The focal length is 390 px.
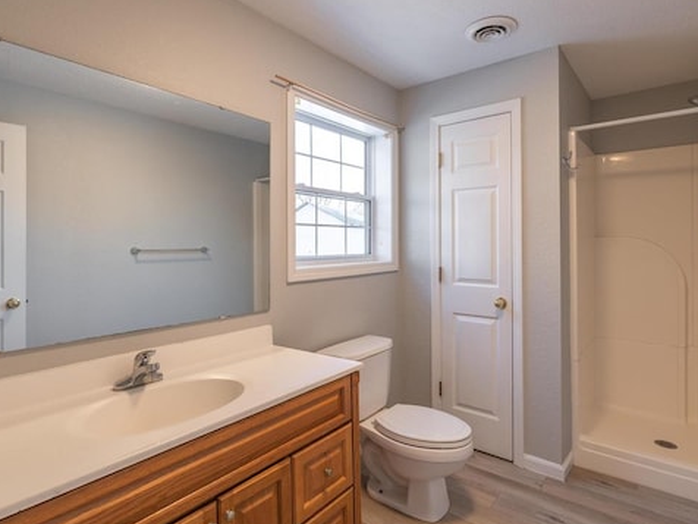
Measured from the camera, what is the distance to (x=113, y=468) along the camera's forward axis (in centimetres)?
85

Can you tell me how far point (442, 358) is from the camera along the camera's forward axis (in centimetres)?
251

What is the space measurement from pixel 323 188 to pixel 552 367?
1.60 metres

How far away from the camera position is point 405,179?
103 inches

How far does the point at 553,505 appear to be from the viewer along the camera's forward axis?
1898 millimetres

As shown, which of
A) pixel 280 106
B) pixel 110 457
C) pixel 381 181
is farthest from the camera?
pixel 381 181

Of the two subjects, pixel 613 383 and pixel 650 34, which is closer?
pixel 650 34

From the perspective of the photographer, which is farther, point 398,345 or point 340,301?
point 398,345

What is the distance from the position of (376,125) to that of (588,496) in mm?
2314

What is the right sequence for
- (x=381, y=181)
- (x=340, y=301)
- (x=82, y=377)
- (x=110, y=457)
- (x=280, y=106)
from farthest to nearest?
1. (x=381, y=181)
2. (x=340, y=301)
3. (x=280, y=106)
4. (x=82, y=377)
5. (x=110, y=457)

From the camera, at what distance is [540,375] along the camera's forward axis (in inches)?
84.4

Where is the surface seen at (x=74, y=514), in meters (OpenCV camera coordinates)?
(-0.55, 0.50, 0.81)

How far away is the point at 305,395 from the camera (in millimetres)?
1333

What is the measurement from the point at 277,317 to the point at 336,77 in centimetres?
134

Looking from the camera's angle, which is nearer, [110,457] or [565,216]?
[110,457]

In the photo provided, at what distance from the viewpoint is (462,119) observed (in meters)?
2.36

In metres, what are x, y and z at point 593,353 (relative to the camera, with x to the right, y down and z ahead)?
(1.69, 0.62, 2.68)

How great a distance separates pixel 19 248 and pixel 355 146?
1860 mm

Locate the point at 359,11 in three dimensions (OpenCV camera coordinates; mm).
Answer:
(52, -1118, 1727)

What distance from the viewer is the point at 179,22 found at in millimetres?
1472

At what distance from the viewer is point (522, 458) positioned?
7.25 feet

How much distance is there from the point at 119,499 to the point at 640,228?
3119mm

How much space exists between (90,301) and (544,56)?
2.37m
